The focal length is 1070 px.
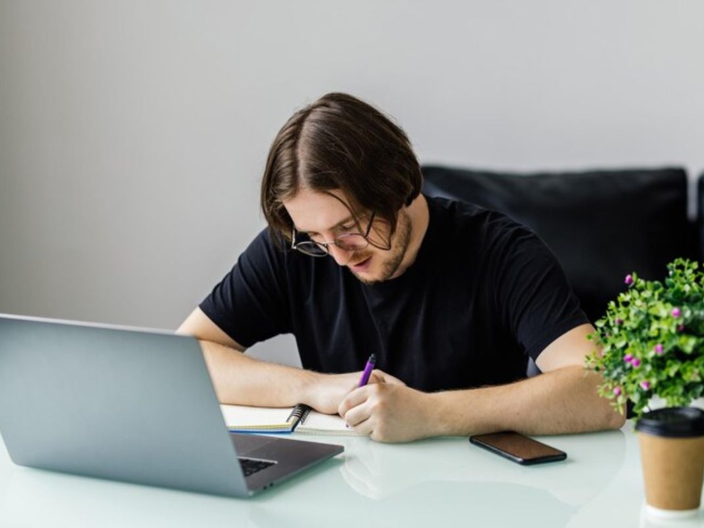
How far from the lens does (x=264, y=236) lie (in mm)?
2082

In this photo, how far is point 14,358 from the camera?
1360 mm

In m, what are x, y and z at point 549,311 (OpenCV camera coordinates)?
(0.33, 0.08, 1.81)

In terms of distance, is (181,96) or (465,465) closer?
(465,465)

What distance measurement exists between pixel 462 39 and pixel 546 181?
47 centimetres

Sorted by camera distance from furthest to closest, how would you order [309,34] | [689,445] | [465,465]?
[309,34] > [465,465] > [689,445]

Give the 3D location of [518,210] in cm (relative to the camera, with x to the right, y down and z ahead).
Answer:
(37, -12, 237)

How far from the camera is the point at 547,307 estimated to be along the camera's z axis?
5.95 feet

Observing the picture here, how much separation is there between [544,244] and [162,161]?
1276mm

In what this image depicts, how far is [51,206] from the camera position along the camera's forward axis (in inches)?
115

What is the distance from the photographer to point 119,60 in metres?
2.82

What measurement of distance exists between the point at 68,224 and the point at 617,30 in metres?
1.52

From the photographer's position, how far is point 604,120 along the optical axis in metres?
2.61

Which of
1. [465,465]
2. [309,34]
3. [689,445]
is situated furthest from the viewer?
[309,34]

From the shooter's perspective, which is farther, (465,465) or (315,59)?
(315,59)

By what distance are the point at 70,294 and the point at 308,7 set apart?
101cm

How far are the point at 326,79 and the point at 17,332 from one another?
1546mm

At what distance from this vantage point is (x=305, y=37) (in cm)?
273

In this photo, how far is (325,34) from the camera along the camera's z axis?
8.93ft

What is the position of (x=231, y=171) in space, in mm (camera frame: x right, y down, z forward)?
(-317, -241, 2815)

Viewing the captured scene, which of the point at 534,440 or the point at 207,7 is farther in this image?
the point at 207,7

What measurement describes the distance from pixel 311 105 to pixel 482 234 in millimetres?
388

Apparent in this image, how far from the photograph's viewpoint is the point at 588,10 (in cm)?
257
